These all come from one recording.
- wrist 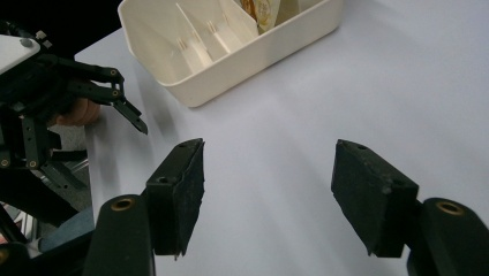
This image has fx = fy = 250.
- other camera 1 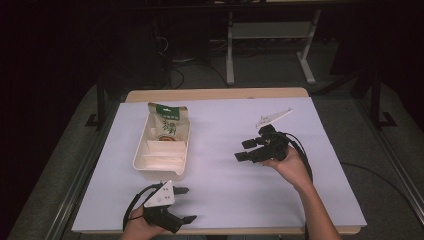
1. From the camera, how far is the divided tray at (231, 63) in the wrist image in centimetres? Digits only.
26.0
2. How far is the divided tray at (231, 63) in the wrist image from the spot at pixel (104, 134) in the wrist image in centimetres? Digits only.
19.9
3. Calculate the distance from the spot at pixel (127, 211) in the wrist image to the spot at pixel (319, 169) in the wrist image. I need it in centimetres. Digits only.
17.8
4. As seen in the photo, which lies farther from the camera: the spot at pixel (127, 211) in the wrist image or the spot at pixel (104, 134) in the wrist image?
spot at pixel (104, 134) in the wrist image
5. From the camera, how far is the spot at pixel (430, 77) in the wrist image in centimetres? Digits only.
22.8
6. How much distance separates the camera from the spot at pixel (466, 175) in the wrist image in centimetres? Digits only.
17.9
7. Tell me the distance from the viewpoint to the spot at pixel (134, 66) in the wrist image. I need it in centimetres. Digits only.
39.2
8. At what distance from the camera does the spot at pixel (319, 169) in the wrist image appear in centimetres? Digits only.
21.5
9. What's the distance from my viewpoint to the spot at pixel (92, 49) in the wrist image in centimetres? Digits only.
46.3
